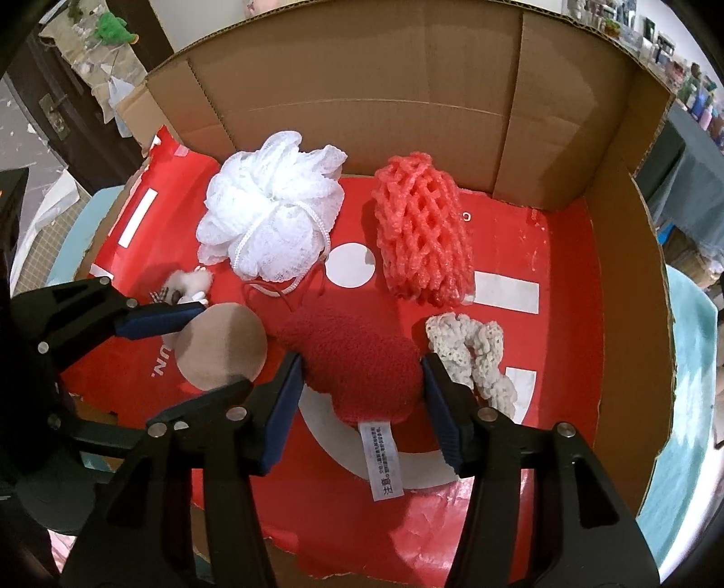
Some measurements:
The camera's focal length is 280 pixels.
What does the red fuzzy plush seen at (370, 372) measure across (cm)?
about 3.8 cm
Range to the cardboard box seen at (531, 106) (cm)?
about 10.5 cm
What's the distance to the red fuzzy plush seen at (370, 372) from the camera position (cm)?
about 11.3 cm
